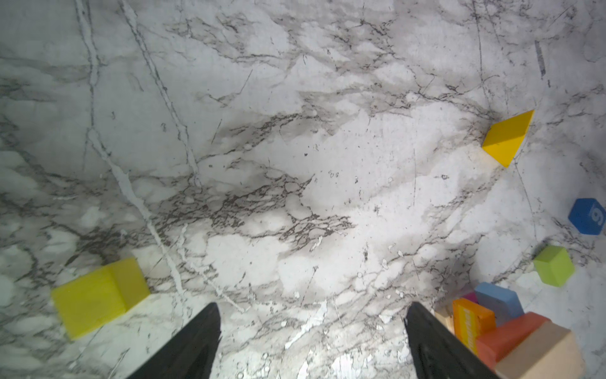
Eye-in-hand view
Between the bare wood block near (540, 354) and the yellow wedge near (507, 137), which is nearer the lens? bare wood block
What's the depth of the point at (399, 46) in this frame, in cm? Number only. 21.8
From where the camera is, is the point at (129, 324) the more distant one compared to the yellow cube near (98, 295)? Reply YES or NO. YES
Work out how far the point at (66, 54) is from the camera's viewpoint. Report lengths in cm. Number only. 15.3
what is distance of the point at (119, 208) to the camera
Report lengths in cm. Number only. 15.5
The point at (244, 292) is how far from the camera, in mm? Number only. 171
